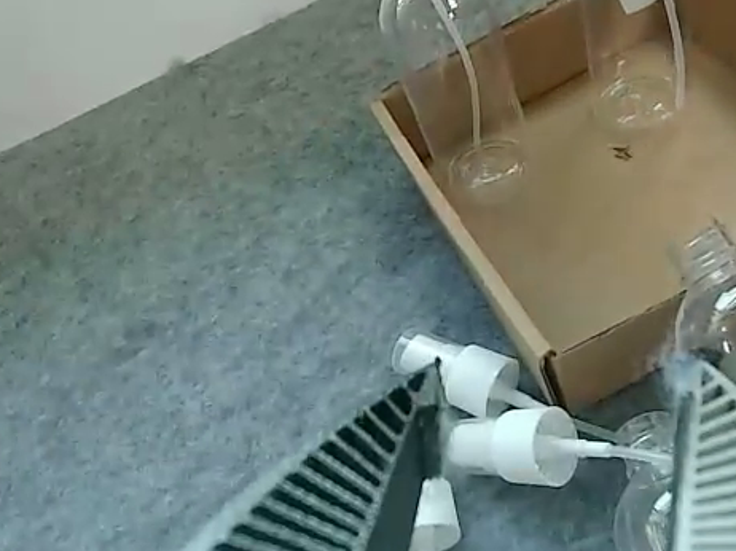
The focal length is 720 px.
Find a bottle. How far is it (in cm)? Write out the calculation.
Pixel: (437, 15)
Endpoints: (399, 60), (497, 23)
Span in the image = √((497 - 399)² + (60 - 23)²) = 105 px
Real span ≈ 3.8 cm
Distance from the camera = focal length × real span / span in the image = 720 × 3.8 / 105 = 26.1 cm
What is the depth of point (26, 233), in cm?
38.3
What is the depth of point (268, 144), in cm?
37.4
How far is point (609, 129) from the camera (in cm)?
31.2
